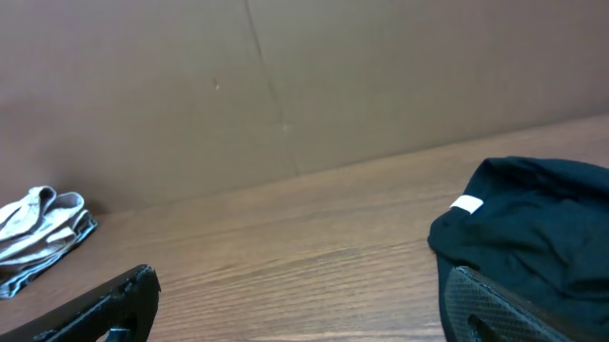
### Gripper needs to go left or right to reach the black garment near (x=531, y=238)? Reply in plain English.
I'm going with right.

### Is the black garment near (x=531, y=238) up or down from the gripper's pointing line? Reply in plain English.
Shift down.

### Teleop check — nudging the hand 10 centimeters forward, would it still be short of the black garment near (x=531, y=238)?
yes

